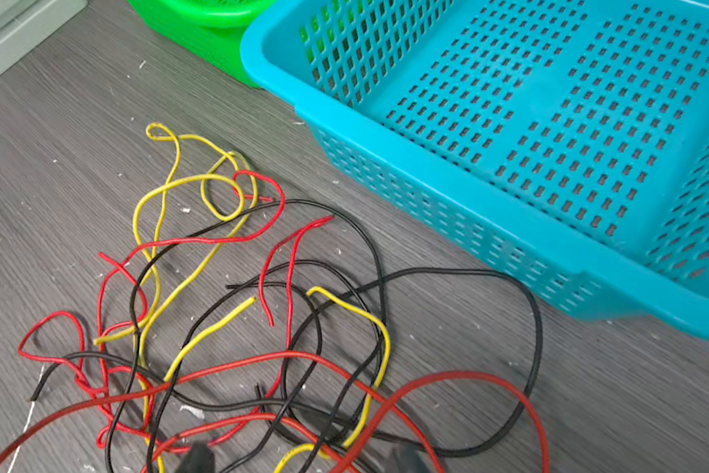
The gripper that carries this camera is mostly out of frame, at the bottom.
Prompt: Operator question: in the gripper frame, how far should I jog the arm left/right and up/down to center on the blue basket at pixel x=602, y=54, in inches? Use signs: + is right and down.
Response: 8.8, -1.8

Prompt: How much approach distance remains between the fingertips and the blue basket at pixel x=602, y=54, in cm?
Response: 28.6

